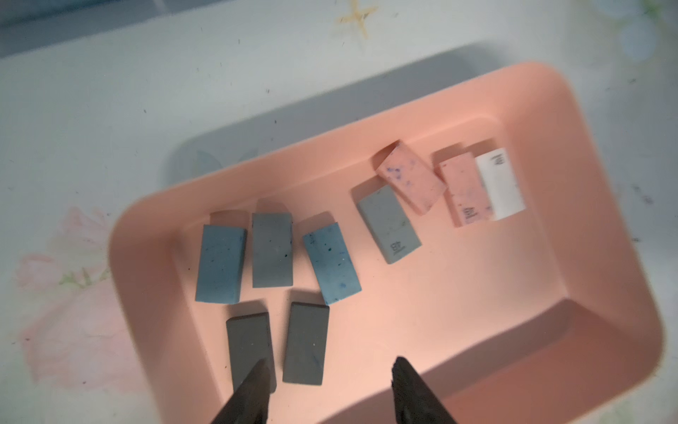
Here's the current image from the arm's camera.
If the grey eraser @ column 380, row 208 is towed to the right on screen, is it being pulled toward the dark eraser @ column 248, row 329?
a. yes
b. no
b
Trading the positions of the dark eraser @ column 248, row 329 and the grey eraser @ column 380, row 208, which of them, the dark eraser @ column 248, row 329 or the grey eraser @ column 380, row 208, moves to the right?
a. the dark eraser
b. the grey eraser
a
